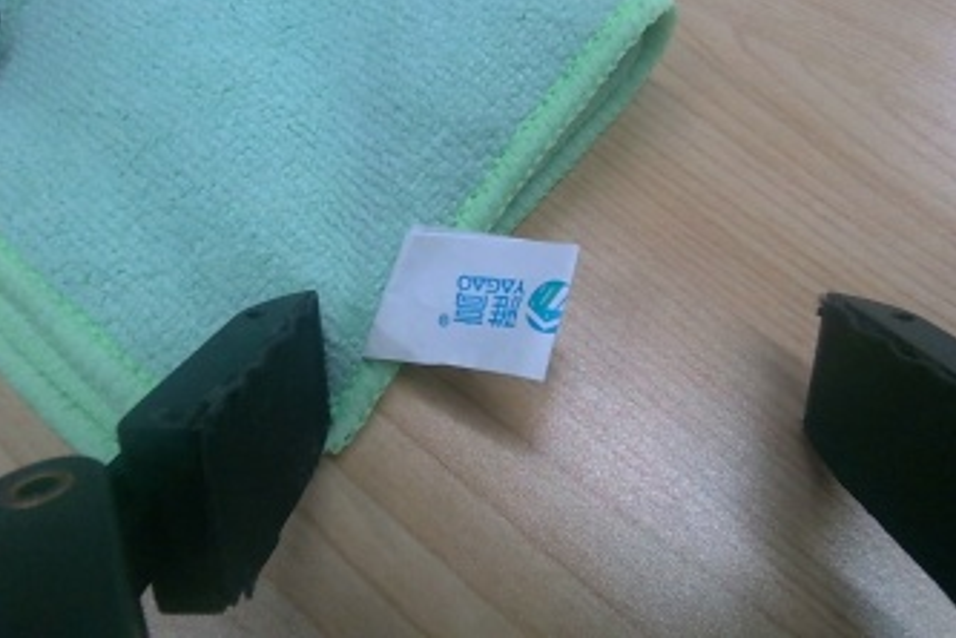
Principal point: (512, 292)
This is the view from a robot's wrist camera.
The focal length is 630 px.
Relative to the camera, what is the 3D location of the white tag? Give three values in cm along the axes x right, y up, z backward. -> -0.5, 0.1, -8.9
